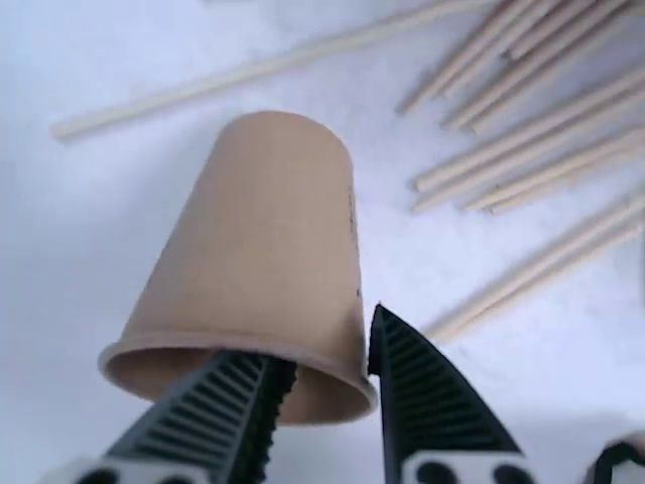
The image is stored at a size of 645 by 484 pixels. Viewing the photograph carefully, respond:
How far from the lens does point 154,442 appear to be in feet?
0.27

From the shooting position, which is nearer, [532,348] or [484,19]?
[484,19]

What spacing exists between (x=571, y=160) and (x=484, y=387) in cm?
11.5

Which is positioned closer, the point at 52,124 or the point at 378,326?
the point at 378,326

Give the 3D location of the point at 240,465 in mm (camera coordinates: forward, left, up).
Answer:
(81, 13, -40)

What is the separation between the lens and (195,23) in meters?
0.16

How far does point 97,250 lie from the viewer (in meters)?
0.20

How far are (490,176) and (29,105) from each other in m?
0.18

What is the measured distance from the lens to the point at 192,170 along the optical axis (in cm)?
18.2

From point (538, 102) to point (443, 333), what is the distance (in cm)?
10.5

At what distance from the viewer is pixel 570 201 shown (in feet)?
0.61

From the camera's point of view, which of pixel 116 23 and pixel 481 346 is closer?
pixel 116 23

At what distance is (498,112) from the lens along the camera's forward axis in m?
0.17

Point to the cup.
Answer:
(263, 232)

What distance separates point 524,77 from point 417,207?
6.0 cm

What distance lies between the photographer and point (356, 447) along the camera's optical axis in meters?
0.24

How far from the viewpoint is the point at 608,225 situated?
0.19 m

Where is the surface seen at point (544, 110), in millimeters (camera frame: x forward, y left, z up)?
(170, -86, 47)
